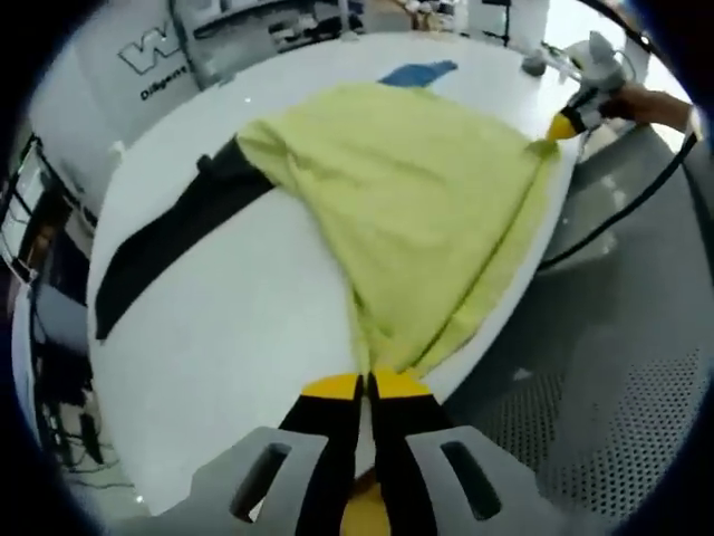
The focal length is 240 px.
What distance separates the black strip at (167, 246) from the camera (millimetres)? 199 millimetres
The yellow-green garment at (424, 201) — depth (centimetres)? 18.6 centimetres
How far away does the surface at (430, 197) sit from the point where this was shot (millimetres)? 188 millimetres
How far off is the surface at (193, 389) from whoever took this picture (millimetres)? 133 millimetres
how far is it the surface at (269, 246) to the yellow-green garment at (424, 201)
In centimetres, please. 13.3 centimetres
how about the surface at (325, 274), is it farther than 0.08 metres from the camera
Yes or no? yes
